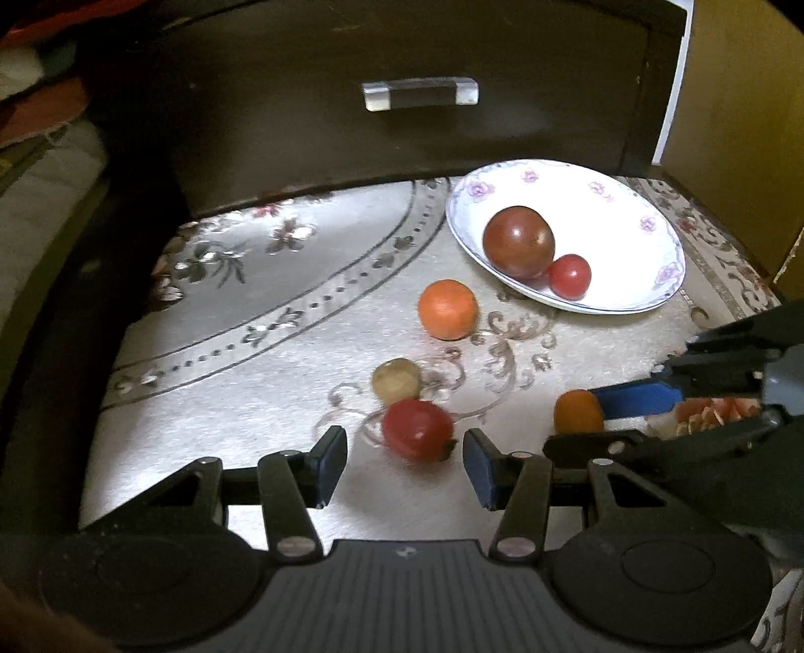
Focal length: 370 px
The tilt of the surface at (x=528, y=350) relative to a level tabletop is 0°.
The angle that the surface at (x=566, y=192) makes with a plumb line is 58°.
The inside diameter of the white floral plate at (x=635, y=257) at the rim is 0.169 m.
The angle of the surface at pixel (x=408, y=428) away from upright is 63°.
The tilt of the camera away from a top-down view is 40°.
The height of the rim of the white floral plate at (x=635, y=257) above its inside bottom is 0.028 m.
